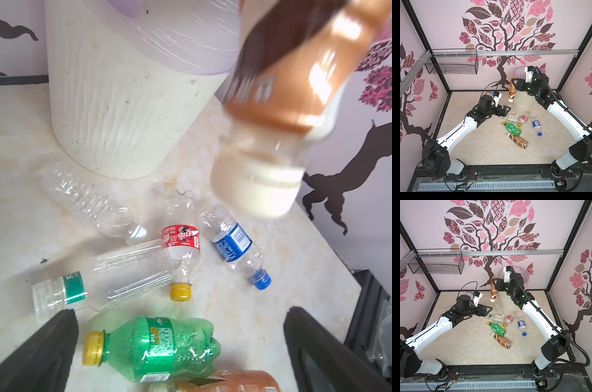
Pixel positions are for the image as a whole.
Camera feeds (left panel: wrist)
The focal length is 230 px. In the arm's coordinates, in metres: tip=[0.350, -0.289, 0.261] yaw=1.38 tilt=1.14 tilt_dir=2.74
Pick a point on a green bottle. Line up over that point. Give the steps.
Green bottle: at (159, 349)
Where the gripper would land: (94, 354)
Offset right in the image ~ 0.066 m
Offset up in the image ~ 0.005 m
Image right, in the arm's axes = (cos(yaw), sin(yaw)) = (cos(1.38), sin(1.38)) = (0.190, 0.982)
Image up, in the arm's axes = (-sin(yaw), cos(yaw)) = (-0.982, 0.190)
Move = offset right * image right + offset up * image up = 0.066 * (0.190, 0.982) + 0.005 * (-0.982, 0.190) = (0.008, 0.066) m
Target = tip + move = (0.350, -0.289) + (0.008, 0.066) = (0.358, -0.223) m
Length of the move = sqrt(0.008**2 + 0.066**2) = 0.066 m
Lined up before the move (within 0.02 m)? 0.066 >= 0.02, so no
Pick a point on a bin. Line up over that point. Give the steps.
Bin: at (116, 110)
Where the gripper would land: (94, 354)
Offset right in the image ~ -0.037 m (as if seen from straight overhead; perspective puts the point's pixel right of the landing spot)
Offset up in the image ~ 0.223 m
Image right, in the arm's axes = (cos(yaw), sin(yaw)) = (cos(1.38), sin(1.38)) = (0.190, 0.982)
Image up, in the arm's axes = (-sin(yaw), cos(yaw)) = (-0.982, 0.190)
Move = offset right * image right + offset up * image up = -0.037 * (0.190, 0.982) + 0.223 * (-0.982, 0.190) = (-0.226, 0.006) m
Target = tip + move = (0.350, -0.289) + (-0.226, 0.006) = (0.124, -0.283) m
Length of the move = sqrt((-0.226)**2 + 0.006**2) = 0.226 m
Lined up before the move (within 0.02 m)? 0.226 >= 0.02, so no
